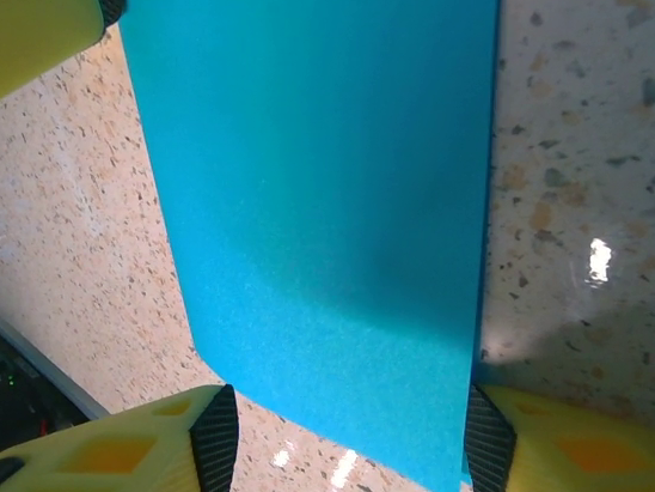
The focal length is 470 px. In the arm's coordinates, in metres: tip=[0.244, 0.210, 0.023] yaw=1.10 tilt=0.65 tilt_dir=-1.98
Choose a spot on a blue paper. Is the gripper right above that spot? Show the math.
Blue paper: at (313, 78)
Where the gripper would land: (391, 364)
Gap right in the picture ≈ -0.019 m
Gap up in the picture ≈ 0.059 m
Picture right, in the arm's axes = (cos(yaw), sin(yaw)) = (cos(1.10), sin(1.10)) = (0.454, 0.891)
Picture up, in the arm's axes = (-sin(yaw), cos(yaw)) = (-0.891, 0.454)
Move = gap right × picture right + gap up × picture up = -0.019 × (0.454, 0.891) + 0.059 × (-0.891, 0.454) = (-0.061, 0.010) m
New position = tip + move = (0.244, 0.210) + (-0.061, 0.010) = (0.183, 0.220) m
Distance to move = √((-0.061)² + 0.010²) = 0.062 m
Lined up (within 0.02 m)? 0.062 ≥ 0.02, so no
